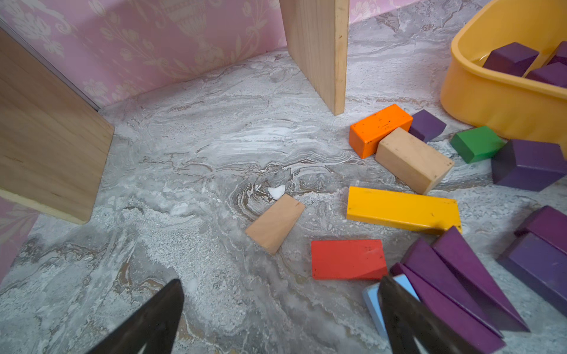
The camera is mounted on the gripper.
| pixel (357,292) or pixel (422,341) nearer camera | pixel (422,341) |
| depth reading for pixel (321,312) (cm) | 16.7 |
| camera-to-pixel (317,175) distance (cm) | 23.6 |
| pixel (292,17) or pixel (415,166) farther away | pixel (292,17) |
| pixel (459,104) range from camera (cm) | 21.3 |
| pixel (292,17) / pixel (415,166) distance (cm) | 26.2 |
